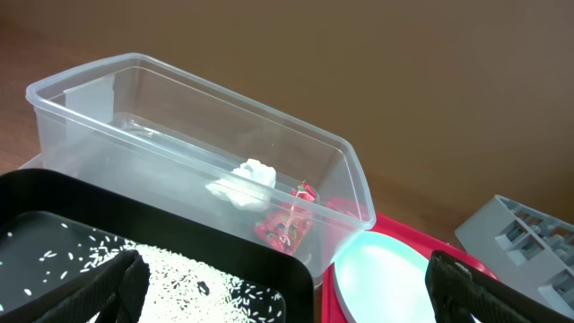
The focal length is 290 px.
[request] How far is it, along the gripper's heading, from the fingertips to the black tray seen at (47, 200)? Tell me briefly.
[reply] The black tray seen at (47, 200): 14.2 cm.
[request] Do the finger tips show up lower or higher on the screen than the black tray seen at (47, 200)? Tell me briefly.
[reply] In the photo, the finger tips appear lower than the black tray seen at (47, 200).
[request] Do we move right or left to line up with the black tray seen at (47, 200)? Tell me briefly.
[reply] Left, judging by the image.
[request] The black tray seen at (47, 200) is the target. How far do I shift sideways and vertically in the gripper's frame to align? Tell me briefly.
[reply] You'd move 21.2 cm to the left and 7.0 cm down.
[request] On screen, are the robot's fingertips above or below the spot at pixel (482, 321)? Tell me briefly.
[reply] In the camera image, the robot's fingertips are above the spot at pixel (482, 321).
